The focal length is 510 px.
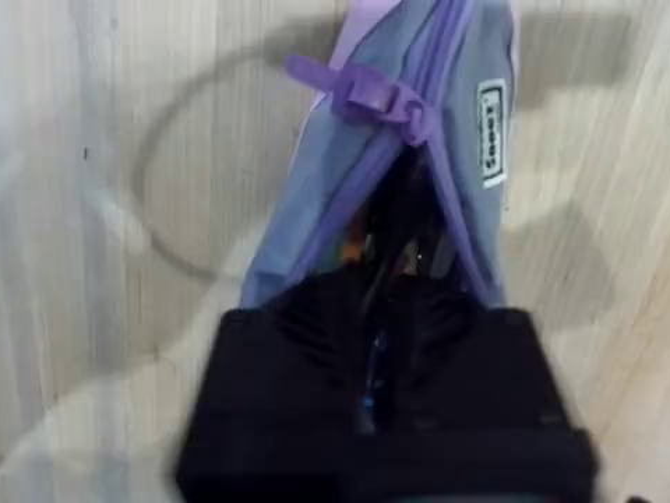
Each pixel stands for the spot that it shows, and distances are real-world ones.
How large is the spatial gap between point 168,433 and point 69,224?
0.477 feet

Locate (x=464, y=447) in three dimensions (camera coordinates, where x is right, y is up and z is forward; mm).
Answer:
(25, -39, 99)

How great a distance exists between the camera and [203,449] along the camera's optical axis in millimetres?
104

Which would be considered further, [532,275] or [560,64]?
[532,275]

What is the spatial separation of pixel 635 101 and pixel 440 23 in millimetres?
115

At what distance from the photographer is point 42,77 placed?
10.01 inches

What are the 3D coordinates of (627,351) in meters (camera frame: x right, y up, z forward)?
(0.168, -0.057, 0.282)

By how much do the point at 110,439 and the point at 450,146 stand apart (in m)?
0.290

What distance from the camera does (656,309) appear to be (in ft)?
0.887

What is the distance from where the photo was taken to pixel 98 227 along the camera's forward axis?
11.14 inches

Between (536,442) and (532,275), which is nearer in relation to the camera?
(536,442)

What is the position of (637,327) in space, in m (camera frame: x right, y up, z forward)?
(0.170, -0.043, 0.276)

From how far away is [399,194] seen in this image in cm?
19.0

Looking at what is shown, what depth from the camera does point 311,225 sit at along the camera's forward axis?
0.634ft

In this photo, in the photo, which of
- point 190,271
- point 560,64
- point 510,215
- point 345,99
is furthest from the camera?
point 190,271

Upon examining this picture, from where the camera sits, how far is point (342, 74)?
18.6 cm

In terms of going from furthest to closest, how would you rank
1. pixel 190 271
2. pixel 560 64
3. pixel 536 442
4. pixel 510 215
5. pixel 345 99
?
pixel 190 271, pixel 510 215, pixel 560 64, pixel 345 99, pixel 536 442

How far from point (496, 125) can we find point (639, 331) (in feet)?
0.526

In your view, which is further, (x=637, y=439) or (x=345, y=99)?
(x=637, y=439)

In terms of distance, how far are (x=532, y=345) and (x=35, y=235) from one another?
0.267m

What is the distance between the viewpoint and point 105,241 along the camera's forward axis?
28.6cm

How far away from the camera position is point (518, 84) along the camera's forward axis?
0.233m

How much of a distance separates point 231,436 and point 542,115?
8.07 inches
